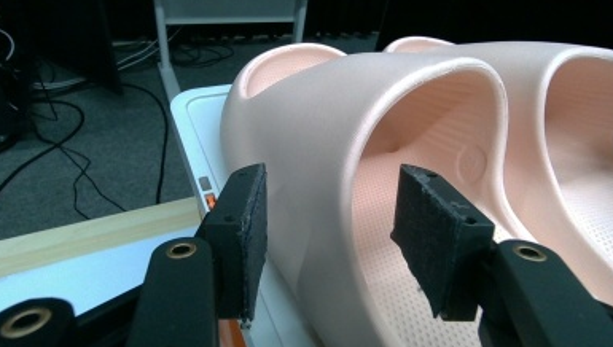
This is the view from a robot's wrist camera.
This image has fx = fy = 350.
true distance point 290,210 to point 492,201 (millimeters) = 87
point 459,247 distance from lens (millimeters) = 71
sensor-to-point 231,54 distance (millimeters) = 2082
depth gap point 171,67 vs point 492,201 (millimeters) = 1690
